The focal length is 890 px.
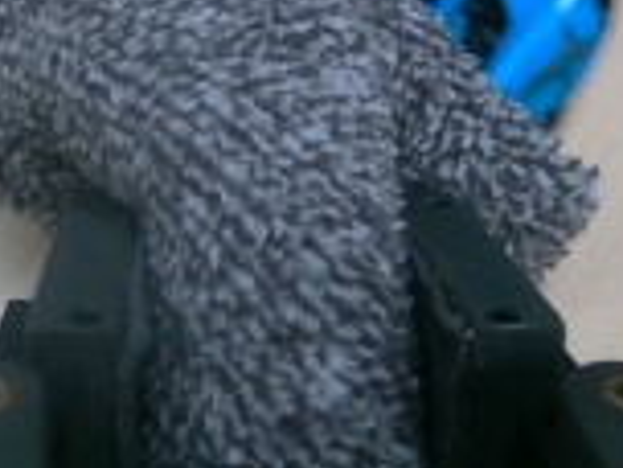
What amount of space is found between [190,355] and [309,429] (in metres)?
0.011

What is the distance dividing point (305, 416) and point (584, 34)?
8.2 centimetres

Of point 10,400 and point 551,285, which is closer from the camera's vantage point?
point 10,400

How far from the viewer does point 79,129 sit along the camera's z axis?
0.262ft

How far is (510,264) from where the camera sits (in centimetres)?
8.1

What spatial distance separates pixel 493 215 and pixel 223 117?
0.112 feet

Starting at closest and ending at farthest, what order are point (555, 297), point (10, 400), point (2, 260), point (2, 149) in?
point (10, 400), point (2, 149), point (2, 260), point (555, 297)

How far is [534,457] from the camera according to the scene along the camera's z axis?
0.249ft

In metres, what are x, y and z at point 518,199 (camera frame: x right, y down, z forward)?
(0.021, -0.004, 0.096)

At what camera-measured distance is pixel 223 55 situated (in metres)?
0.078

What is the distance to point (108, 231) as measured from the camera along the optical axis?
8.1cm

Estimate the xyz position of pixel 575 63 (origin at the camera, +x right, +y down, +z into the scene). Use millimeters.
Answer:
(36, -24, 130)

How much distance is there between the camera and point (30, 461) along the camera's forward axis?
0.199ft

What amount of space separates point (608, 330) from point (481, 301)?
7.5cm

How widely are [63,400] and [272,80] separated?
33 mm

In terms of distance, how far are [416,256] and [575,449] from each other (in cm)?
2.1

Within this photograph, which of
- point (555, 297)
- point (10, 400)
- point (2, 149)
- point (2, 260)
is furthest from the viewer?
point (555, 297)

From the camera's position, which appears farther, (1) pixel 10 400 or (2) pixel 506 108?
(2) pixel 506 108

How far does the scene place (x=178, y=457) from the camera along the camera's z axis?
0.235 ft

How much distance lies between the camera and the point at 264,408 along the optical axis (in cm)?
7.1

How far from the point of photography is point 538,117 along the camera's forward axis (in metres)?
0.131

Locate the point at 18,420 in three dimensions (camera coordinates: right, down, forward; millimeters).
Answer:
(-22, 14, 64)
